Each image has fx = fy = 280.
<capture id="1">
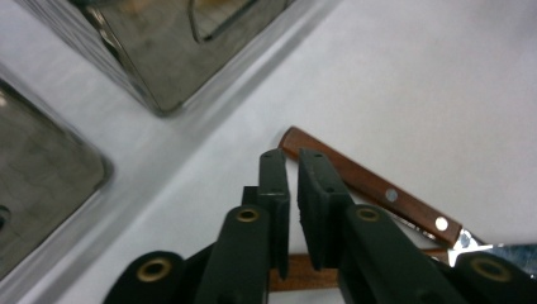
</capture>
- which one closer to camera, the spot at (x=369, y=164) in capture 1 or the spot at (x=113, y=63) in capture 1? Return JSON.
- {"value": "spot at (x=113, y=63) in capture 1"}
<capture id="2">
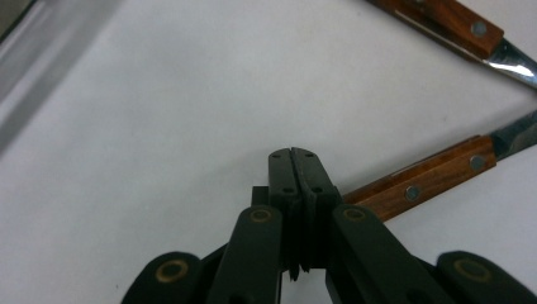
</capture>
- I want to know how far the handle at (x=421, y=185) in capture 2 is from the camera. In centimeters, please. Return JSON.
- {"value_cm": 10.3}
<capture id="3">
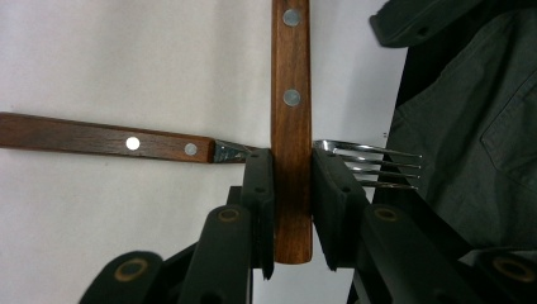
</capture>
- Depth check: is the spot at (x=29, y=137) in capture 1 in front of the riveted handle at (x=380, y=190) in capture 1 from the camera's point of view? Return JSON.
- {"value": true}
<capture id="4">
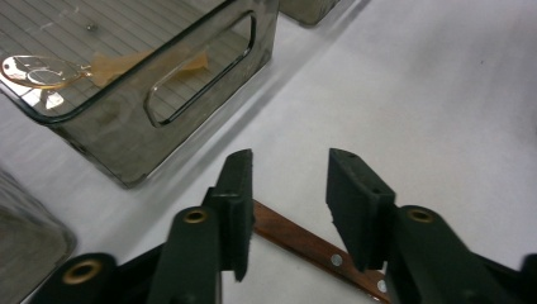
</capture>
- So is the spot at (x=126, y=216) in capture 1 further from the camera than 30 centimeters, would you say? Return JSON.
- {"value": false}
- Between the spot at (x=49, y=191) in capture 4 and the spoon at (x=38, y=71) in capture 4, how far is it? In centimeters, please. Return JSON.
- {"value_cm": 9.4}
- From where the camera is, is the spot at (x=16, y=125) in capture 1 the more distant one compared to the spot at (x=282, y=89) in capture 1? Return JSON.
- {"value": false}
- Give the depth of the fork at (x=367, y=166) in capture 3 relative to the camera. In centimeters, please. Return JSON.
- {"value_cm": 15.6}
